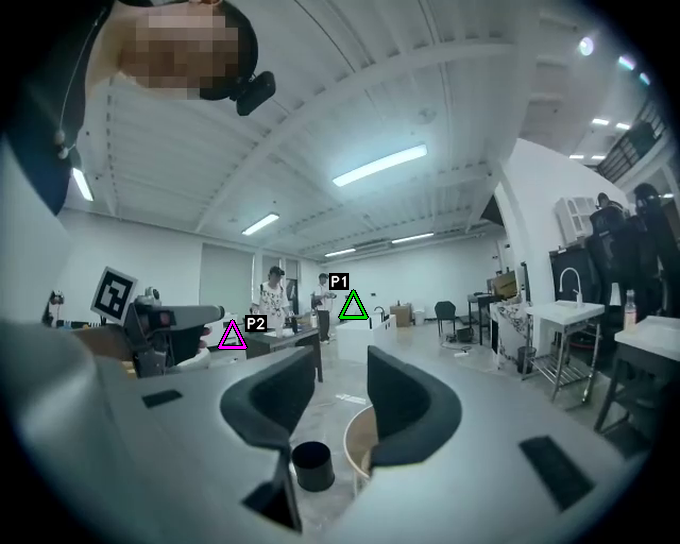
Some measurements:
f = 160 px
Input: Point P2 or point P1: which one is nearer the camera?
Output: Point P2.
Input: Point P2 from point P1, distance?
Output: Around 389 cm.
